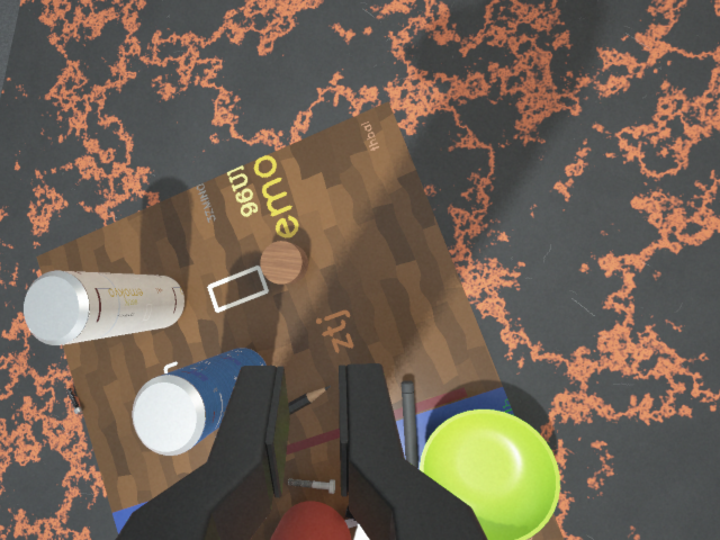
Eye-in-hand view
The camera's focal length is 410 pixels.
How far into the scene is the marker at pixel column 410, row 422, counting from the camera, in millimeters? Reply in plain English. Answer: Roughly 368 millimeters from the viewpoint.
What depth would a depth sensor at the camera report for the cylinder at pixel column 284, row 262, in millimeters? Reply in plain English. Answer: Looks like 373 millimeters.
In this picture, how far from the camera is the bowl at pixel column 495, row 471, in millimeters? Reply in plain English. Answer: Around 365 millimeters.
Taking depth into account, what's the distance between the cylinder at pixel column 284, row 262 and the bowl at pixel column 495, row 471, in millimeters? Reply in plain English. Answer: About 261 millimeters, straight-line.
Is the bolt at pixel column 314, row 484 less than 200 millimeters from the camera? Write 1 for yes and 0 for no. Answer: 0
What is the depth value of the can at pixel column 188, row 402, in millimeters? Reply in plain English. Answer: That's 263 millimeters.
I'd like to know how much farther the spot at column 84, row 44 is than the spot at column 655, row 363 from where the camera is. Give it in millimeters. Reply in plain English. Answer: It's 74 millimeters farther away.
